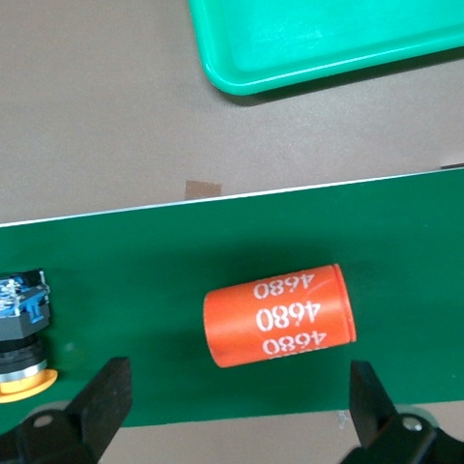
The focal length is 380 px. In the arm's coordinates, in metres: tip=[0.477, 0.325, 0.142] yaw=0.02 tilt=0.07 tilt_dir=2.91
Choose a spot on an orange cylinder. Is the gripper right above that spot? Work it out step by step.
Orange cylinder: at (277, 315)
Going straight down, the gripper lands at: (250, 346)
Offset right in the image ~ 0.014 m
Offset up in the image ~ 0.017 m
Image right, in the arm's axes = (cos(yaw), sin(yaw)) = (cos(0.02), sin(0.02)) = (1.000, 0.020)
Image up, in the arm's axes = (-sin(yaw), cos(yaw)) = (-0.020, 1.000)
Move = offset right * image right + offset up * image up = 0.014 * (1.000, 0.020) + 0.017 * (-0.020, 1.000) = (0.014, 0.017) m
New position = tip + move = (0.477, 0.325) + (0.014, 0.017) = (0.491, 0.342) m
Distance to move = sqrt(0.014**2 + 0.017**2) = 0.022 m
Lined up (within 0.02 m)? 0.022 >= 0.02, so no
